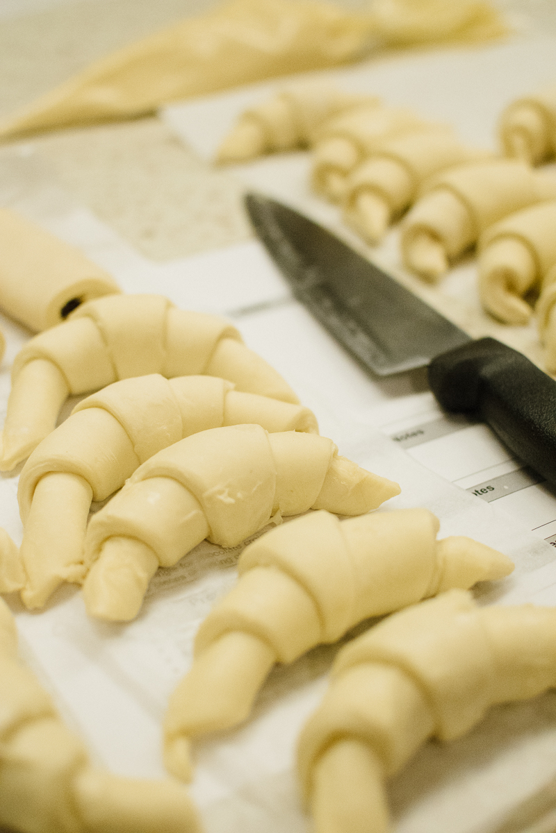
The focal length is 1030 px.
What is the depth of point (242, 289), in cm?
52.8
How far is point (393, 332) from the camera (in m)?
0.476
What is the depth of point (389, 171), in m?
0.570
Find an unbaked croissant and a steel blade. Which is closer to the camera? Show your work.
Unbaked croissant: pixel (310, 604), depth ≈ 34.5 cm
Steel blade: pixel (352, 293), depth ≈ 50.0 cm
Compare the depths: 34.5 < 50.0
Closer to the camera: unbaked croissant
